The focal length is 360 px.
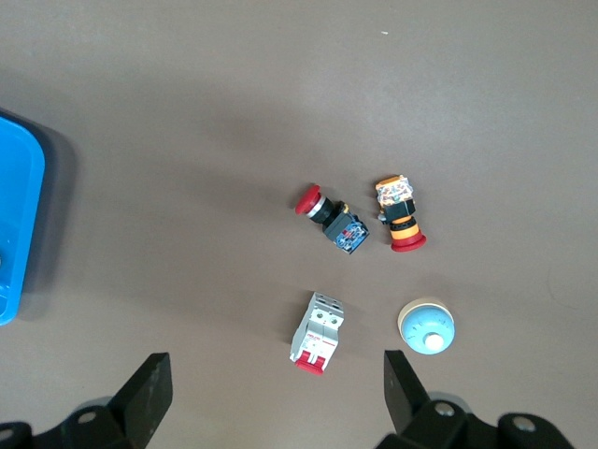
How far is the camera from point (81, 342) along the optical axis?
0.487 meters

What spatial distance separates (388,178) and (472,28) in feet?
0.534

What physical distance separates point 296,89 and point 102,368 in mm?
451

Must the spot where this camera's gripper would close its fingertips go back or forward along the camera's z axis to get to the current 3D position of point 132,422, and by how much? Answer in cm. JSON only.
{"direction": "back", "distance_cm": 4.9}

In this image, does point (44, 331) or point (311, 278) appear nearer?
point (311, 278)

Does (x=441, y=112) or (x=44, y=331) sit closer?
(x=441, y=112)

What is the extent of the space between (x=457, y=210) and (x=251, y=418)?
38.9 centimetres

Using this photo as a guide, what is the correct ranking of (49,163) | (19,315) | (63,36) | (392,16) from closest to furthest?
(392,16)
(63,36)
(49,163)
(19,315)

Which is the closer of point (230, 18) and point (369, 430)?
point (230, 18)

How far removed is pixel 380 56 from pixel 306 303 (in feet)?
0.942

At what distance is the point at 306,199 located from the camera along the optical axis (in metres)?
0.382

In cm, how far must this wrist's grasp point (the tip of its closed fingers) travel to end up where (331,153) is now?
26.8

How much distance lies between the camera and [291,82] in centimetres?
37.3

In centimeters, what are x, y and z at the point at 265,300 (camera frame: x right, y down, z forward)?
(-4.4, 9.2, 44.7)

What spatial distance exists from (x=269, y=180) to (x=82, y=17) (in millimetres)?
253

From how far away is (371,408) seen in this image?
0.483 metres

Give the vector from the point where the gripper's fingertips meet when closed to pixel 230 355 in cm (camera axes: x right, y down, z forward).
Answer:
(-8.2, 11.1, 31.1)

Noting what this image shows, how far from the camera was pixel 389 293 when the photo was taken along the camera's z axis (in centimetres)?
43.3

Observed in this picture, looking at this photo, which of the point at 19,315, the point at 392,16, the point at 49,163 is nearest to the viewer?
the point at 392,16

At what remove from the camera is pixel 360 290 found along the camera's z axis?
43.5cm

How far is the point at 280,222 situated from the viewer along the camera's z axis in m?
0.416

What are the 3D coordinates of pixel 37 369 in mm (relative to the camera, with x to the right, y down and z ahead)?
(-372, 202, 506)

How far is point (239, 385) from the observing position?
0.488 metres

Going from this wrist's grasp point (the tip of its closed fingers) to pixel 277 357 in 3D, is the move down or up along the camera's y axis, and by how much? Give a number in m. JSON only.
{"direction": "down", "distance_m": 0.112}

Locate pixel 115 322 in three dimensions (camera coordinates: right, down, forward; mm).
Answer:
(-245, 127, 473)

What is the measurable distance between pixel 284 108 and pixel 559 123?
28.1 cm

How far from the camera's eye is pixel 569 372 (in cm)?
44.5
